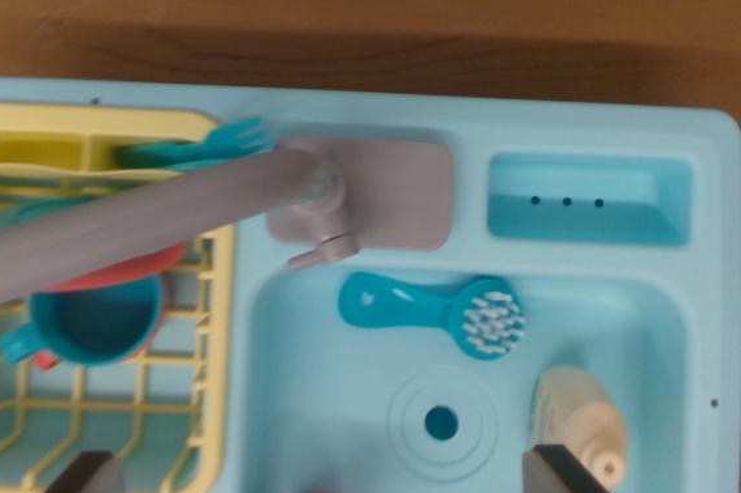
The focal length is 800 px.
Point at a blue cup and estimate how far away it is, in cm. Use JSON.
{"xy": [100, 326], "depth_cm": 39.3}
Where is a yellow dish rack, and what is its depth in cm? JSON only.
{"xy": [0, 428], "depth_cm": 41.2}
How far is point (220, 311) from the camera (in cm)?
36.4
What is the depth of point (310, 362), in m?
0.426
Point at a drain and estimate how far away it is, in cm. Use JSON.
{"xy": [443, 415], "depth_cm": 42.9}
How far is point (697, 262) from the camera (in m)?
0.365
